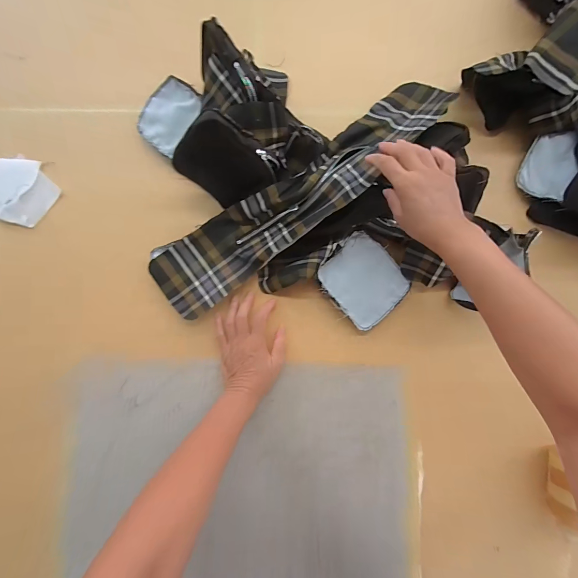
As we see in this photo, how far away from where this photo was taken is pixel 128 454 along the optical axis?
1.603 ft

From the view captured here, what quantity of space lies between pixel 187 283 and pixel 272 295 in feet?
0.453

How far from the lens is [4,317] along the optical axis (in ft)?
1.707

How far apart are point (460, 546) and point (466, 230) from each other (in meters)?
0.476

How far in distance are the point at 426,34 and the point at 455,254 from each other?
533 mm

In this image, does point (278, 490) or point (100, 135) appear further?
point (100, 135)

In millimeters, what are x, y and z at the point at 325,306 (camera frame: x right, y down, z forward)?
(61, 28, 509)

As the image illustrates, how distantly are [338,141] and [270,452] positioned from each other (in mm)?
499

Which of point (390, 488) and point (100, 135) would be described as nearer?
point (390, 488)

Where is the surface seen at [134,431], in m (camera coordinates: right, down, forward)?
(-0.243, 0.223, 0.496)

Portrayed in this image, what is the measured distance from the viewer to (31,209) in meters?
0.522

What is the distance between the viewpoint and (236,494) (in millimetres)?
464

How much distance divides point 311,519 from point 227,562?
0.131 m

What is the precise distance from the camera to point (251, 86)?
43.2 cm

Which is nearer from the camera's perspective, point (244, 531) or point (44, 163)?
point (244, 531)

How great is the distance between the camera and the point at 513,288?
310mm

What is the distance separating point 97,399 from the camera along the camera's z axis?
0.515 meters

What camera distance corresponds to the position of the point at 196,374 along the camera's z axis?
0.507 metres

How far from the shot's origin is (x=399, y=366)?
1.631ft

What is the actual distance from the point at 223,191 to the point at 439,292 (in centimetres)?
37.6

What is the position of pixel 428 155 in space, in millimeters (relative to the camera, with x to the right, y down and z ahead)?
(175, -168, 382)
